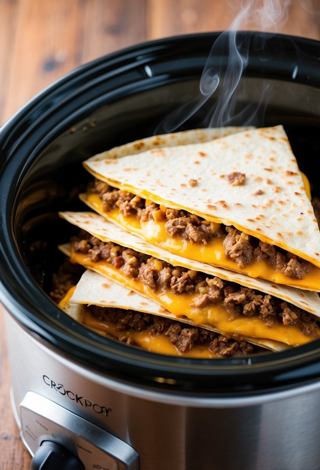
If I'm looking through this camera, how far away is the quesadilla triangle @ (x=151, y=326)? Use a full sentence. The depth at the quesadilla triangle @ (x=151, y=326) is 26.6 inches.
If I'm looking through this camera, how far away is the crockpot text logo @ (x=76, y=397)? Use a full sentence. The depth at the crockpot text logo @ (x=76, y=397) is 23.6 inches.
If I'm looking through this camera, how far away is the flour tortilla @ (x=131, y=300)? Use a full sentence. The depth at the flour tortilla @ (x=131, y=300) is 26.4 inches.
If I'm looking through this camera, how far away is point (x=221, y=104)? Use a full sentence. The depth at point (x=221, y=104) is 30.5 inches.
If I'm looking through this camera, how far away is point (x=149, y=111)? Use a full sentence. The depth at point (x=149, y=111) is 30.3 inches.
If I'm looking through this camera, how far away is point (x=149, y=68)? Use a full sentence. The depth at point (x=149, y=68) is 29.8 inches.
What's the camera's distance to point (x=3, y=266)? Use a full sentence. Measured from the camera, point (x=3, y=266) is 23.2 inches away.
